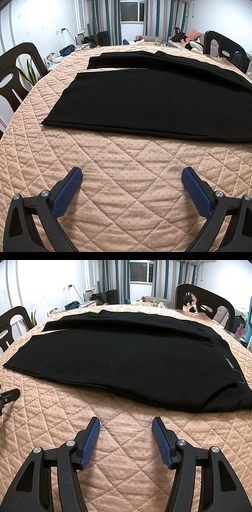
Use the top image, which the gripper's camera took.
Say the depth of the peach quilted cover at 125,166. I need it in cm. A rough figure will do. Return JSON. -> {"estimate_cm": 11}
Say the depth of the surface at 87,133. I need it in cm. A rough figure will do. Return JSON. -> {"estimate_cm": 14}
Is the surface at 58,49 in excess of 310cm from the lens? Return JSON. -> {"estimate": false}
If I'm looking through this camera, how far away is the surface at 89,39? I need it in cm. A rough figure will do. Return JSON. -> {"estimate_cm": 254}
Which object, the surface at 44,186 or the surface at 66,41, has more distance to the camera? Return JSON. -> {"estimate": "surface at 66,41"}
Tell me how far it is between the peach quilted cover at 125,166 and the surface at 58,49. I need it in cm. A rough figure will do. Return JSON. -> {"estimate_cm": 242}
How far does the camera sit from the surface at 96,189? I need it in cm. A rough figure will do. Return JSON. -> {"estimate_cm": 10}
